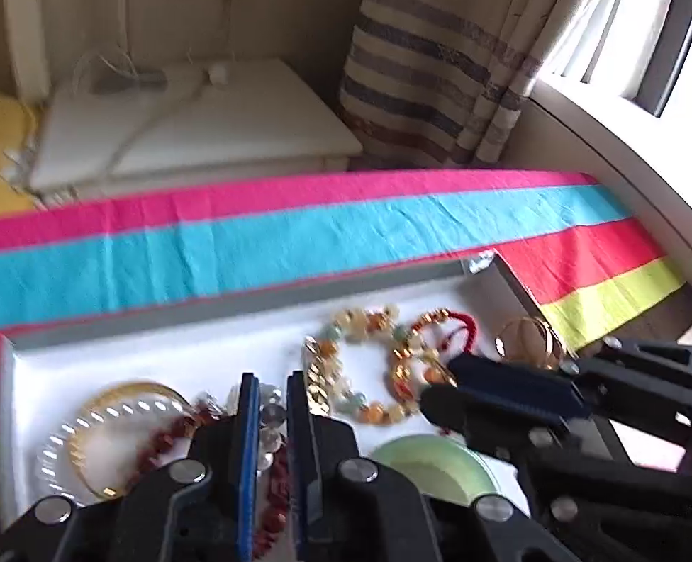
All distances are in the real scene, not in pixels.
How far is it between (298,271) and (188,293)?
70 mm

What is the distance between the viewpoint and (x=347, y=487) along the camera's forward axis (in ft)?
0.255

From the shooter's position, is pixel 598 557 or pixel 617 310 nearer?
pixel 598 557

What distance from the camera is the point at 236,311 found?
0.702ft

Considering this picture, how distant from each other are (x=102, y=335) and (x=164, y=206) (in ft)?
0.418

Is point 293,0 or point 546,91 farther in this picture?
point 293,0

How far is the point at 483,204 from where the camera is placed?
0.380 meters

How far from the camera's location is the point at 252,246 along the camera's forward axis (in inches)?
10.96

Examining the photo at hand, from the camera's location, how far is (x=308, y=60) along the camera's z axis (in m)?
0.955

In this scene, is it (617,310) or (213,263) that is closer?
(213,263)

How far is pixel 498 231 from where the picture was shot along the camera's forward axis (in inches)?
14.10

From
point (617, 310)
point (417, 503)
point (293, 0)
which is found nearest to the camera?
point (417, 503)

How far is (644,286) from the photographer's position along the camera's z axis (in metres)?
0.370

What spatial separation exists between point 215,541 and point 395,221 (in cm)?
28.8

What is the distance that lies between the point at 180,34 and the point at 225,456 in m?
0.940

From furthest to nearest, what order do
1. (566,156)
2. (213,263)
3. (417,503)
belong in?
(566,156) > (213,263) > (417,503)

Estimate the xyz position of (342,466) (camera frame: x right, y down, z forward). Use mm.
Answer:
(0, 37, 82)

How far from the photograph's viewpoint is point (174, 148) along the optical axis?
0.581 metres

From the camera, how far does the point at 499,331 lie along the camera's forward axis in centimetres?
26.9

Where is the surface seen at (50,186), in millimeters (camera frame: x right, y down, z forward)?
(-403, -135, 493)

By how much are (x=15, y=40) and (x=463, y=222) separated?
852 millimetres

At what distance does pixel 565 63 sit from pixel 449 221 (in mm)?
502

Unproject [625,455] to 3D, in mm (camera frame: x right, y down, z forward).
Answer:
(161, 95, 194)
